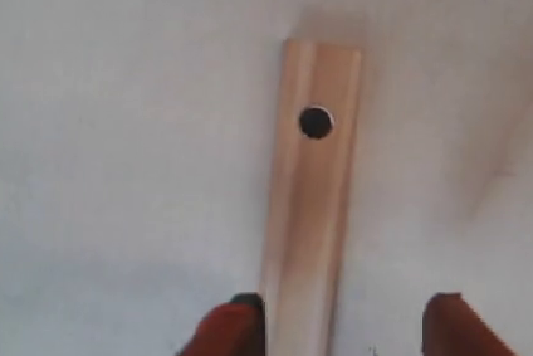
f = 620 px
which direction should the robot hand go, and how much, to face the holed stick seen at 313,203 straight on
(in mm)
9 millimetres to the left, then 14 millimetres up

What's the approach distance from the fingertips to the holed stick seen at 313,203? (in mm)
Roughly 33 millimetres

